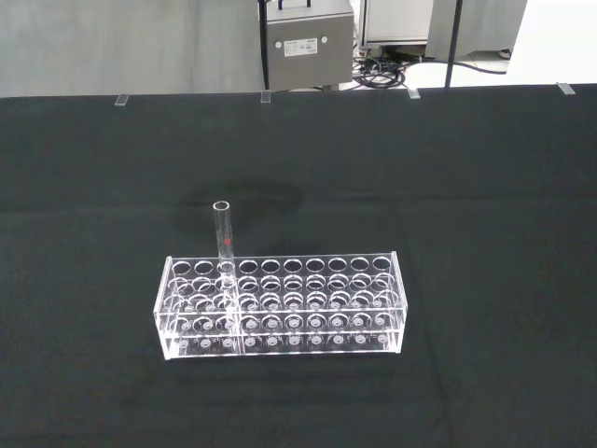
What's the distance from my viewpoint to the spot at pixel (286, 359)?
Answer:
60.2 centimetres.
Depth of the spot at pixel (296, 398) from the viewer?
Answer:
56.6 centimetres.
what depth is the spot at pixel (327, 341) at
Answer:
61.0 centimetres.
Let me check the distance from the spot at pixel (272, 288) to the spot at pixel (286, 359).
Answer:
7.6 centimetres.
Which is closer to where the photo was taken from, the spot at pixel (64, 328) or the spot at pixel (422, 61)?
Answer:
The spot at pixel (64, 328).
